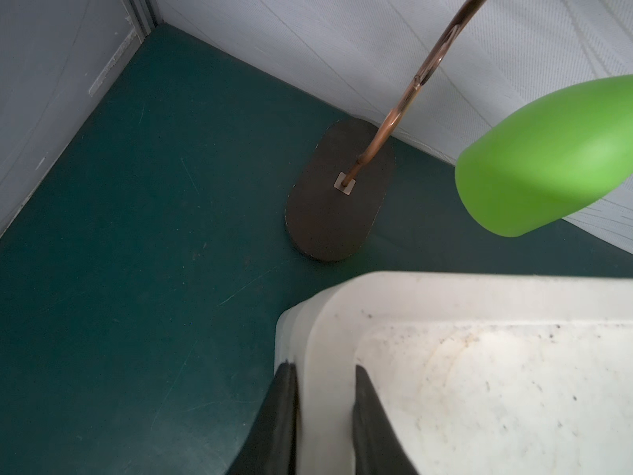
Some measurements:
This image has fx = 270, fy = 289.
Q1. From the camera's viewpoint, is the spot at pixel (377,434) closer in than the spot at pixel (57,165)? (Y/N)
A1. Y

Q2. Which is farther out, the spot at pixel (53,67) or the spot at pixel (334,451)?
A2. the spot at pixel (53,67)

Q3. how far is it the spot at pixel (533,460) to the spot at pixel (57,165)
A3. about 48.8 centimeters

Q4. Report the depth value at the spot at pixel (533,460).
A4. about 10.7 centimeters

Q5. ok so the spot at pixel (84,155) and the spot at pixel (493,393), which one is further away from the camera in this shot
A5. the spot at pixel (84,155)

